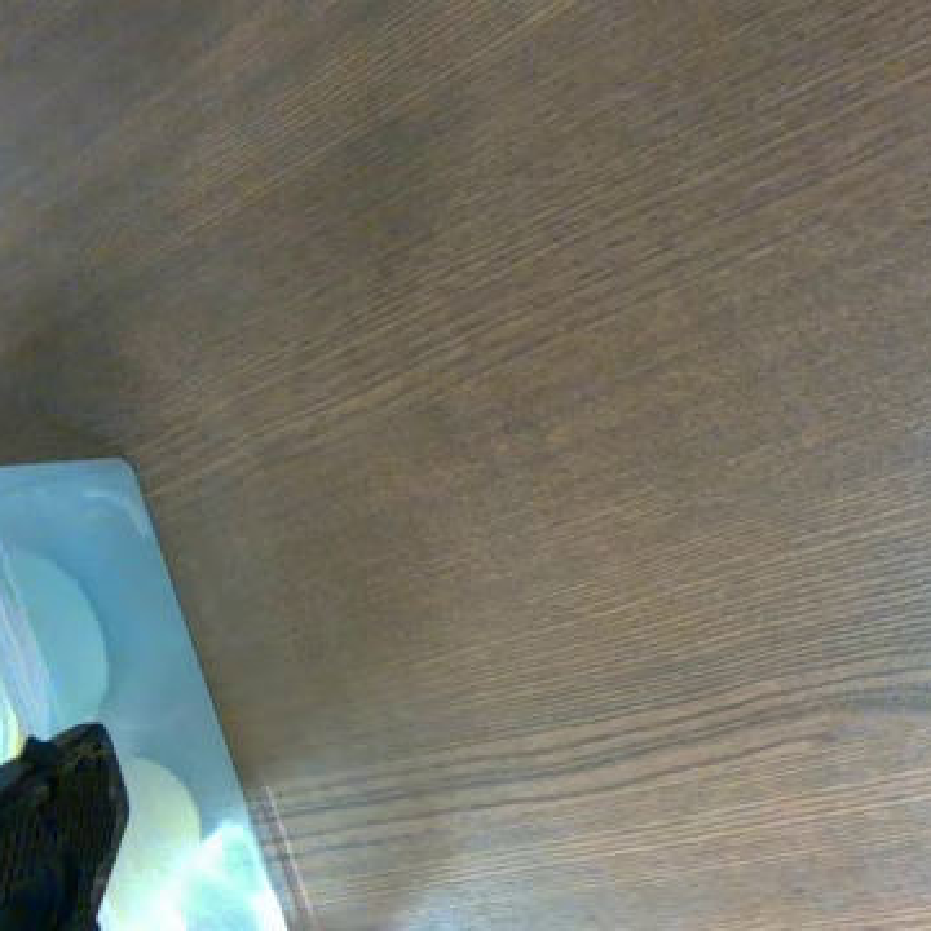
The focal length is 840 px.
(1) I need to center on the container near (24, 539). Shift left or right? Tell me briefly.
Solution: Left, I think.
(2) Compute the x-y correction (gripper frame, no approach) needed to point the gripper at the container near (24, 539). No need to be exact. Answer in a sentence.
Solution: It's 194 millimeters to the left and 89 millimeters down in the gripper's frame.
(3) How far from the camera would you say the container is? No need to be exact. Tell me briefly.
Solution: Somewhere near 321 millimeters.
